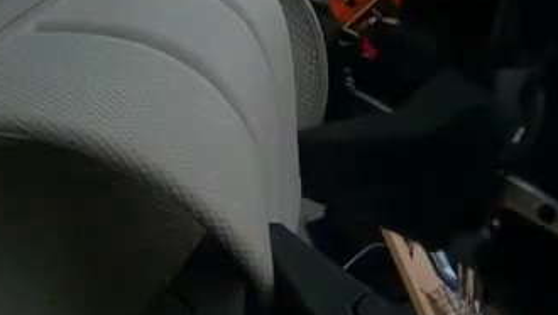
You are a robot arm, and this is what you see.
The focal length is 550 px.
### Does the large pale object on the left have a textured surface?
Yes, its surface has a fine textured pattern.

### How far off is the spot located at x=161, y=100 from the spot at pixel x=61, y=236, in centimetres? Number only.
6

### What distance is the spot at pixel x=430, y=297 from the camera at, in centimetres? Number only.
203

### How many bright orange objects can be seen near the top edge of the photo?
There is one bright orange object near the top edge.

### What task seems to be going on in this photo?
The task isn't clear, but the camera is very close to a large, pale, textured object, perhaps to handle it.

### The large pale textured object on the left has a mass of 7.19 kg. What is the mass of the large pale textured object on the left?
7.19 kg

